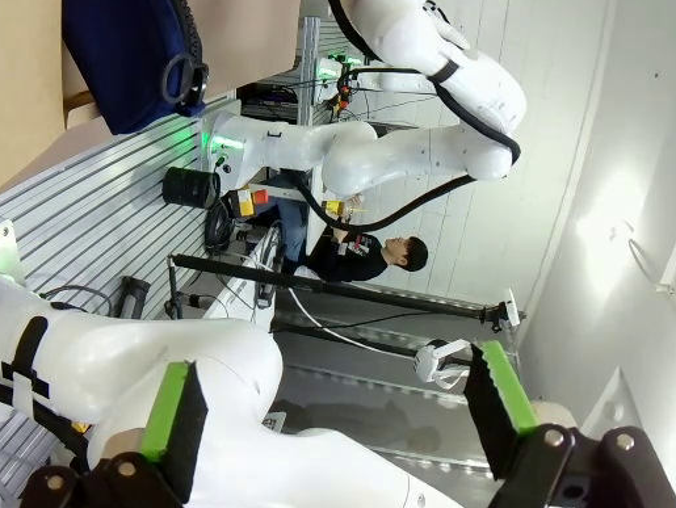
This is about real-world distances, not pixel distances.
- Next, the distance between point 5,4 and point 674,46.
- About 285.3 centimeters, straight-line.
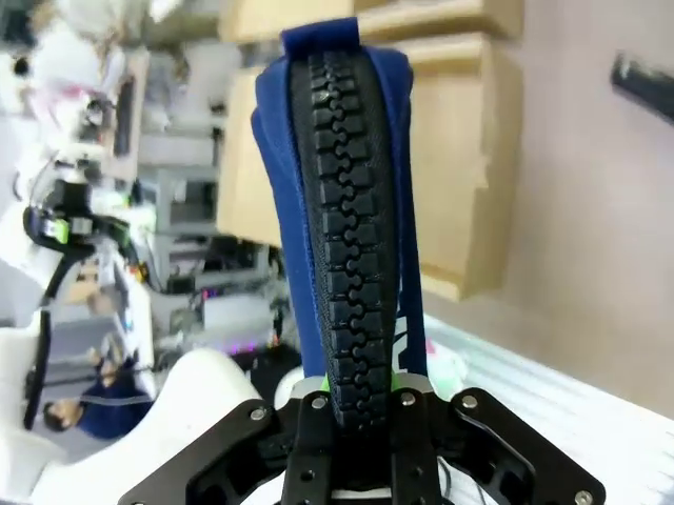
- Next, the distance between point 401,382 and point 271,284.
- About 215.0 centimeters, straight-line.
